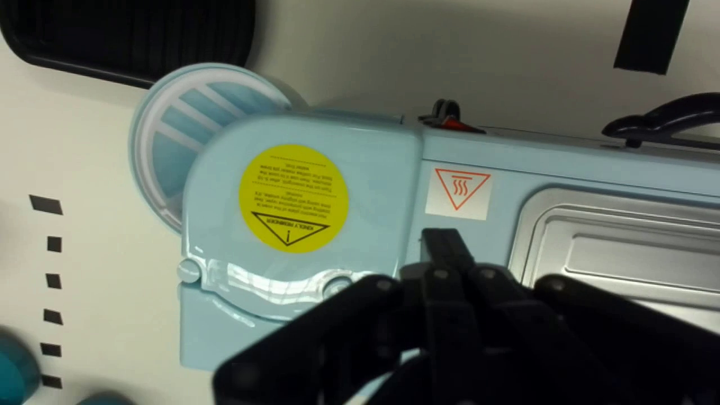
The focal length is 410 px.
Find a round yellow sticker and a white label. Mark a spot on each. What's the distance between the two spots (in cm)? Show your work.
Round yellow sticker: pixel (293, 197), depth ≈ 23.9 cm
White label: pixel (462, 190), depth ≈ 23.6 cm
Difference in the image plane ≈ 9.7 cm
Depth difference = 23.9 - 23.6 = 0.3 cm
Total distance = sqrt(difference in the image plane^2 + depth difference^2) = sqrt(9.7^2 + 0.3^2) = 9.7 cm
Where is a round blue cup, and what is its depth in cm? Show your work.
Location: (183, 127)
Edge pixels: (138, 188), (247, 69)
Size in the image = sqrt((247 - 138)^2 + (188 - 69)^2) = 161 px
True size ≈ 10.3 cm
Distance = focal length * true size / size in the image = 410 * 10.3 / 161 = 26.2 cm
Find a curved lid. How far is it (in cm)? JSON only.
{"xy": [371, 196], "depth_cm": 23.5}
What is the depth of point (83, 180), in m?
0.468
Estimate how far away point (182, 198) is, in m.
0.249
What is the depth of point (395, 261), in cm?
24.5
